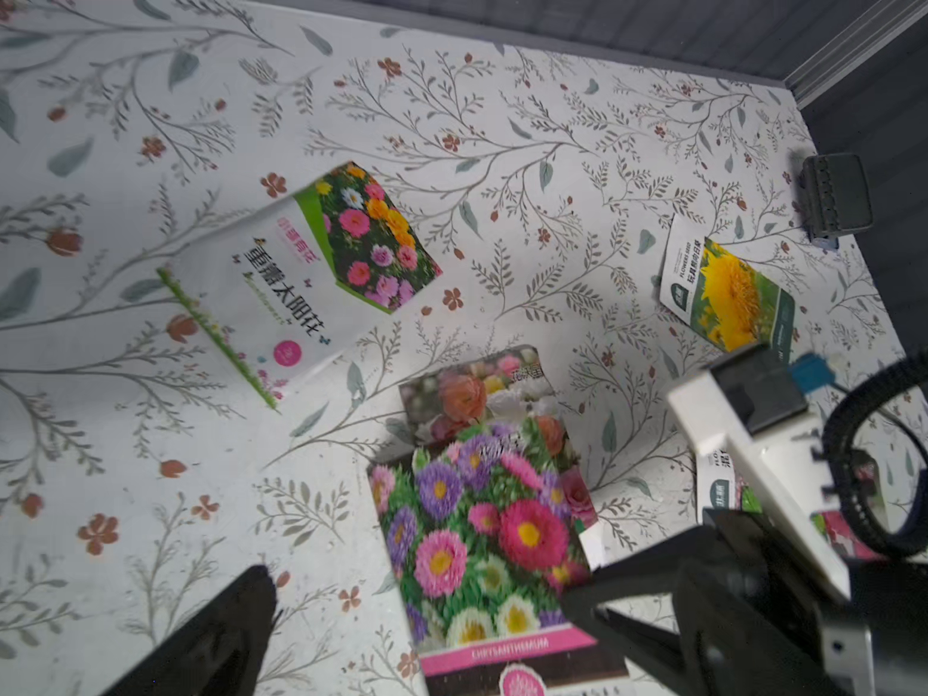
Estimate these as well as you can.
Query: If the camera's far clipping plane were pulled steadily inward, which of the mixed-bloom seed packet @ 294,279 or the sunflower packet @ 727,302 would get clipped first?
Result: the sunflower packet
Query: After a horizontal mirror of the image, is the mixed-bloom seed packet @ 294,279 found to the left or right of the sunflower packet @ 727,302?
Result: right
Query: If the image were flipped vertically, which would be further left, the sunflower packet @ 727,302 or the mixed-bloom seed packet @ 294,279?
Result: the mixed-bloom seed packet
